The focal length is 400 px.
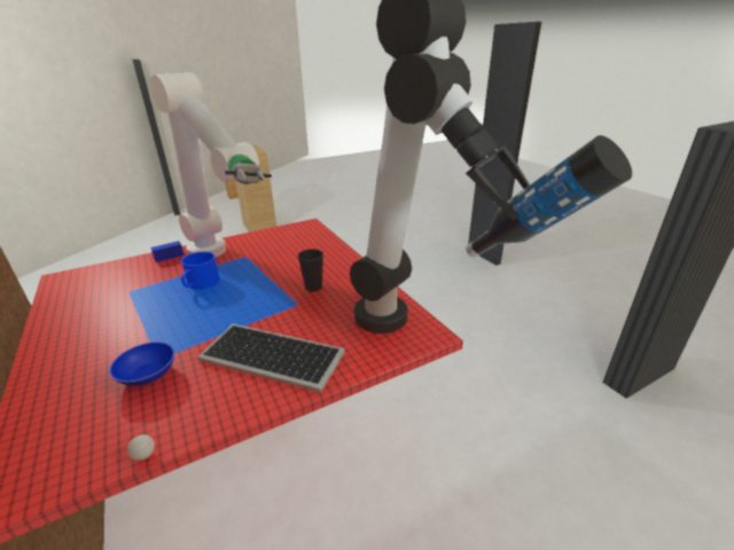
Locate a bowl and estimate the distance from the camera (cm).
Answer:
(142, 363), 88.8 cm

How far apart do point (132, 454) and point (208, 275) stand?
0.580m

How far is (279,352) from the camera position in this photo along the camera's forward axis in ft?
2.943

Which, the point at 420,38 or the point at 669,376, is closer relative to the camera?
the point at 420,38

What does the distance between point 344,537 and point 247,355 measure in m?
0.841

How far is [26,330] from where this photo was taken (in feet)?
3.315

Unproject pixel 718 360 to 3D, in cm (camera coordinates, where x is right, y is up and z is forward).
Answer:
(177.7, -43.2, 203.3)

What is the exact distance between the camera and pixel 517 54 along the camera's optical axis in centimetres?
232.3

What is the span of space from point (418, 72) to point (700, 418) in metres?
1.970

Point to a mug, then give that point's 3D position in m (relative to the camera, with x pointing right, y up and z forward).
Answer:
[200,273], at (-0.475, 0.005, 1.145)

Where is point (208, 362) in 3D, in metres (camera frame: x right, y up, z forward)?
(-0.352, -0.194, 0.890)

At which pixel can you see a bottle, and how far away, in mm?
[559, 194], 592 mm

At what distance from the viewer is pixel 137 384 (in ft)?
2.640

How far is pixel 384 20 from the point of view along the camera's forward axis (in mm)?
646

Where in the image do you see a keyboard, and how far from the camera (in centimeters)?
[274,356], 88.4 centimeters

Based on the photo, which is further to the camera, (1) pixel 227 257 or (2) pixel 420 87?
(1) pixel 227 257

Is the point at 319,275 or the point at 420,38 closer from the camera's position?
the point at 420,38

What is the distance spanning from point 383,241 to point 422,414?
1.148 meters

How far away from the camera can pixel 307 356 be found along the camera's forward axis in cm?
88.7

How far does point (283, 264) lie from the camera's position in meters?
1.296

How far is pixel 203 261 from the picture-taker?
122.3 centimetres
